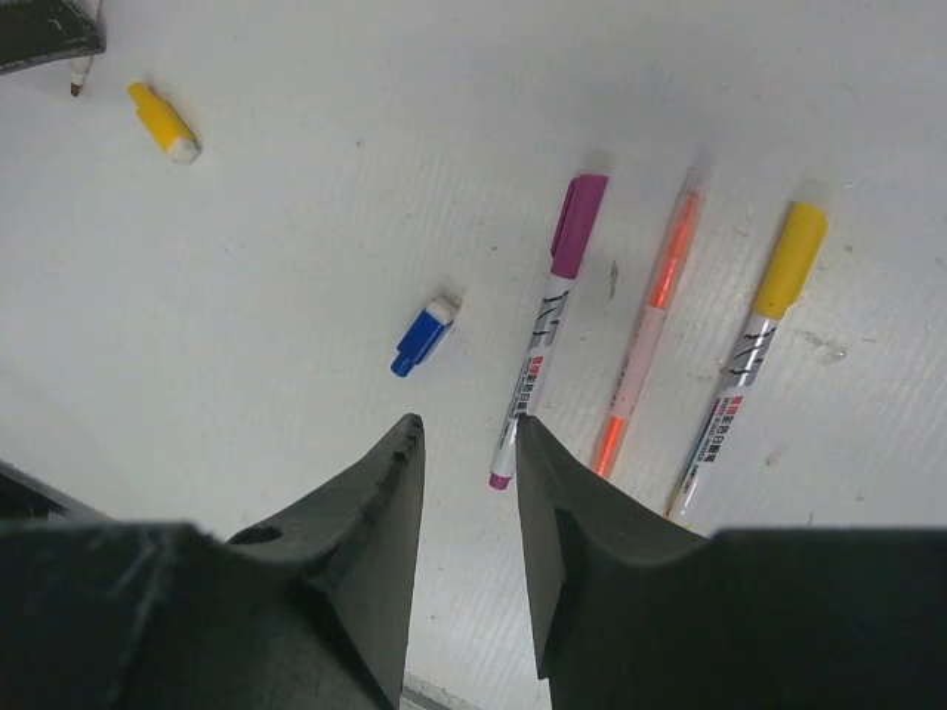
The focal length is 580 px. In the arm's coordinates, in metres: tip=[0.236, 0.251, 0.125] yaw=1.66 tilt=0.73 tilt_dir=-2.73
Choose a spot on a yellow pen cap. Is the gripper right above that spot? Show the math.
Yellow pen cap: pixel (807, 225)
Going straight down, the gripper lands at: (539, 356)
Offset right in the image: about 0.097 m
Offset up in the image: about 0.054 m
Image right, in the arm's axes = (cos(yaw), sin(yaw)) = (cos(1.66), sin(1.66)) = (-0.089, 0.996)
Image up, in the arm's axes = (-sin(yaw), cos(yaw)) = (-0.996, -0.089)
Move = offset right * image right + offset up * image up = 0.097 * (-0.089, 0.996) + 0.054 * (-0.996, -0.089) = (-0.062, 0.092) m
Goal = tip + move = (0.236, 0.251) + (-0.062, 0.092) = (0.174, 0.343) m
Distance to move = sqrt((-0.062)^2 + 0.092^2) = 0.111 m
Lined up (within 0.02 m)? 0.111 >= 0.02, so no
